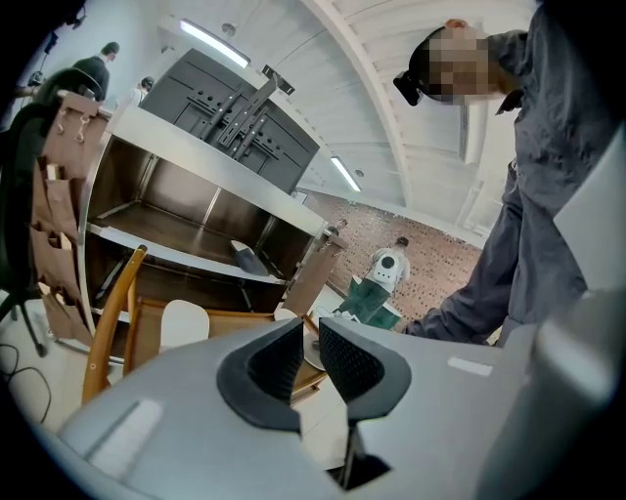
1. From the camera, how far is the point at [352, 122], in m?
I'd estimate 2.116 meters.
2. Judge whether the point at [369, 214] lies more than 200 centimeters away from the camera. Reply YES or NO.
YES
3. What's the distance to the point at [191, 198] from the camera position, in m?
I'd estimate 0.598 meters.
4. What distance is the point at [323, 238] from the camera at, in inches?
Looks like 26.0 inches.
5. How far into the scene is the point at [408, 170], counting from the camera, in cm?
The camera is 242.7 centimeters from the point at [408, 170].
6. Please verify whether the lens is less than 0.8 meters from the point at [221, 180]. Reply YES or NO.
YES
